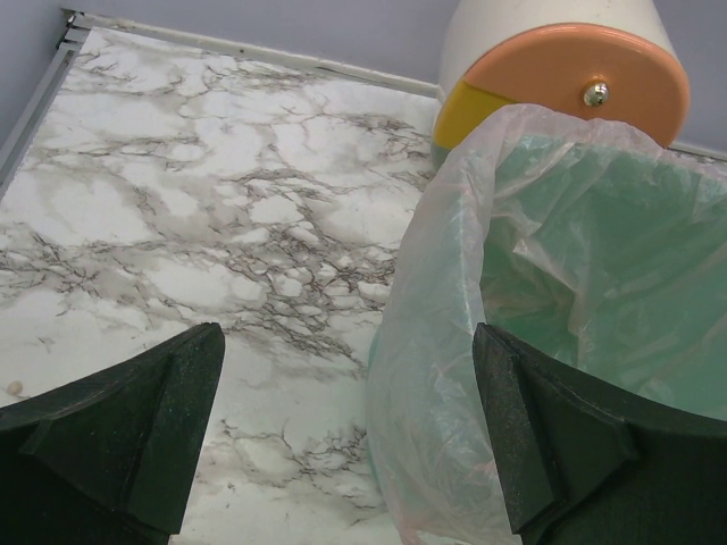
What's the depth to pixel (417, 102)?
The depth is 65 centimeters.
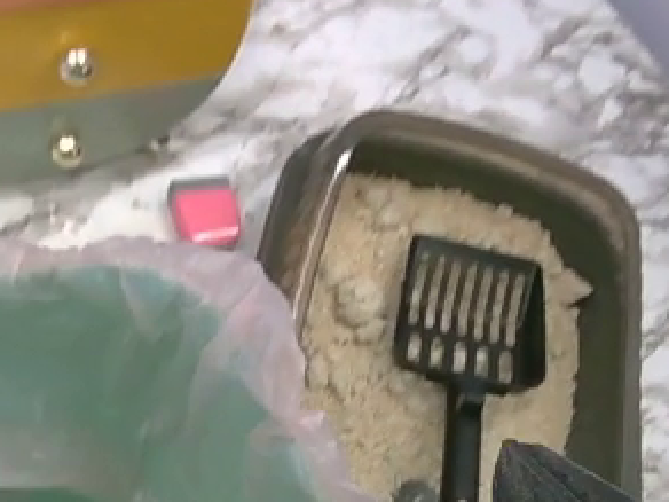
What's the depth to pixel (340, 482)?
The depth is 29 centimeters.
